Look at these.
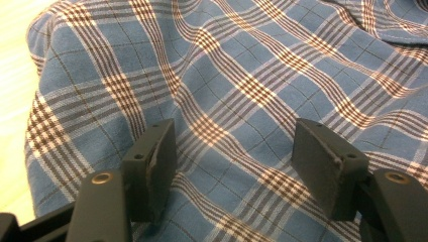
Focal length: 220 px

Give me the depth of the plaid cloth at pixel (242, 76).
14.4 cm
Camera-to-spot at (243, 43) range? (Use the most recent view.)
15.8 cm
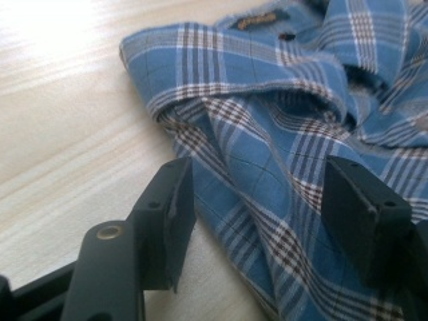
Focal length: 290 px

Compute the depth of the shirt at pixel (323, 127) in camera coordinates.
12.5 cm
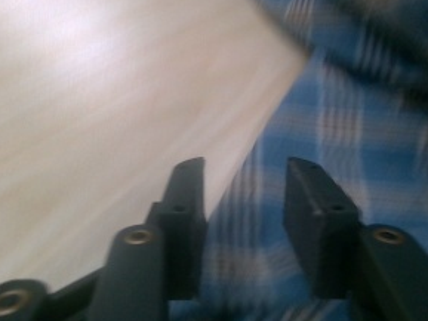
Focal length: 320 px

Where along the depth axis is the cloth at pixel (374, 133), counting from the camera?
17.9 cm
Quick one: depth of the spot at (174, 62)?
19.7 cm
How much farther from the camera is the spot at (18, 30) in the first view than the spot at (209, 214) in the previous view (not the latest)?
5.7 cm
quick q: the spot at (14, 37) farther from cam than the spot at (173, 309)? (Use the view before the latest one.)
yes
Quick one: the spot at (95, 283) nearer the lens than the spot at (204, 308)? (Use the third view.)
yes
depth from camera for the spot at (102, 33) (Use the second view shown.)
16.4 cm
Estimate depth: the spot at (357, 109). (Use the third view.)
18.6 cm
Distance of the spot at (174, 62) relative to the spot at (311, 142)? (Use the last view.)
9.5 cm
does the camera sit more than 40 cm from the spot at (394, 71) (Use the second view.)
no
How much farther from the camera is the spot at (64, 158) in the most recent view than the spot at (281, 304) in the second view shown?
7.0 cm
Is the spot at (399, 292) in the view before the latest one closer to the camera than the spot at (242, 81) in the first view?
yes
